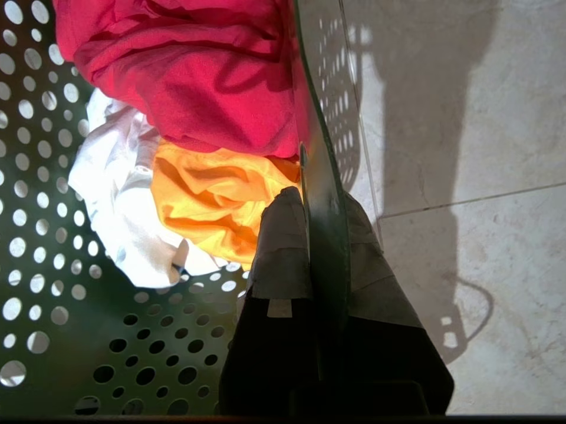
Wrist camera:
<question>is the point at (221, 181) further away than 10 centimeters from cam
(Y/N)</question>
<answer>Y</answer>
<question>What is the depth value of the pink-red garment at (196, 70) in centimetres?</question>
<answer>26.4</answer>
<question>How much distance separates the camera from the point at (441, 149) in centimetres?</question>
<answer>44.5</answer>
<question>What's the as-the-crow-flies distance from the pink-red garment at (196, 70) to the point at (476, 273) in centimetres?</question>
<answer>45.7</answer>
